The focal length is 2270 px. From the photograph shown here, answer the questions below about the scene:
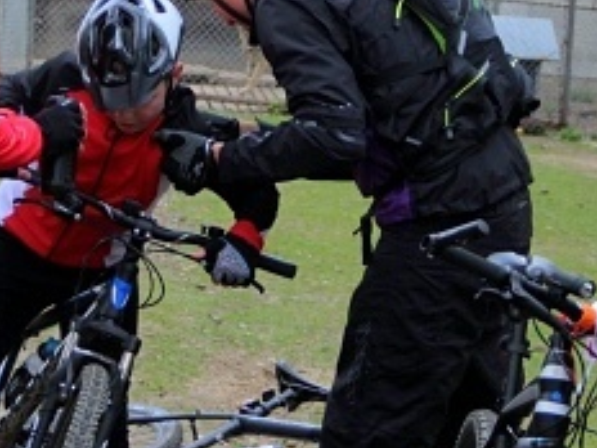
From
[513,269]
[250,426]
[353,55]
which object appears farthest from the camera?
[250,426]

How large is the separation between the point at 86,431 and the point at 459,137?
3.86ft

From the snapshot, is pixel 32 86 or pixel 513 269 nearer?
pixel 513 269

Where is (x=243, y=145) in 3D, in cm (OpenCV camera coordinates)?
(-14, -19, 558)

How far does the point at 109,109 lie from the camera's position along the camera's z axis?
19.6 feet

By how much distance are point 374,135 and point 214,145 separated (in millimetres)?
417

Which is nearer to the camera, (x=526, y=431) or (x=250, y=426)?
(x=526, y=431)

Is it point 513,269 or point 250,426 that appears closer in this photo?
point 513,269

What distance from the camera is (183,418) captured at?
7030 mm

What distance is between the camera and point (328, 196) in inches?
662

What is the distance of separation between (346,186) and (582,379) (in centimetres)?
1227

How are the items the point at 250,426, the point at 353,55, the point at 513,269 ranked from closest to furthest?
the point at 513,269
the point at 353,55
the point at 250,426

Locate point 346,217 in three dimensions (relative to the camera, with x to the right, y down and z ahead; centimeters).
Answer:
(32, -4, 1557)

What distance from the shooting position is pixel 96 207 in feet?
19.1

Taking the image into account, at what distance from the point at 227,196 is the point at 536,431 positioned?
1.68 meters

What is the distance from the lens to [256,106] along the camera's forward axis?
23.6 meters

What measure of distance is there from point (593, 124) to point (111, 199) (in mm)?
19701

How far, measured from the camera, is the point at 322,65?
5.40 metres

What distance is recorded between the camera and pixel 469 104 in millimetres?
5613

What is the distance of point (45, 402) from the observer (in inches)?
233

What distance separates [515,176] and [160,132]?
918mm

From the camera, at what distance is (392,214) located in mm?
5659

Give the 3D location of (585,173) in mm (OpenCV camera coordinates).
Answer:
(2562, -450, 20513)
